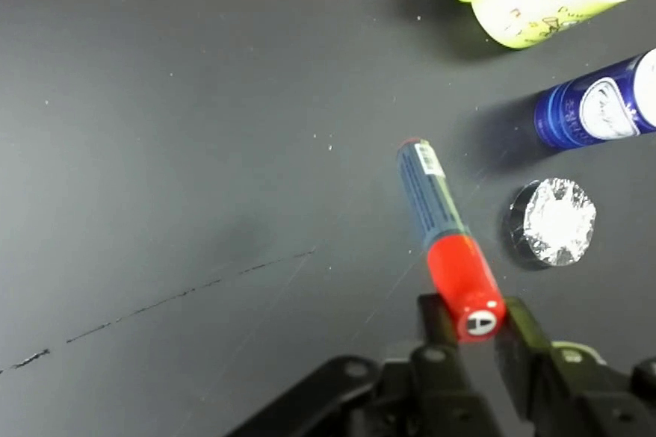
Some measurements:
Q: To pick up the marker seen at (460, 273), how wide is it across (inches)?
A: 0.6 in
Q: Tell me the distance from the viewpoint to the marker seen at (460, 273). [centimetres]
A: 16.6 cm
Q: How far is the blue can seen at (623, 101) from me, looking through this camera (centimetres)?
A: 36.4 cm
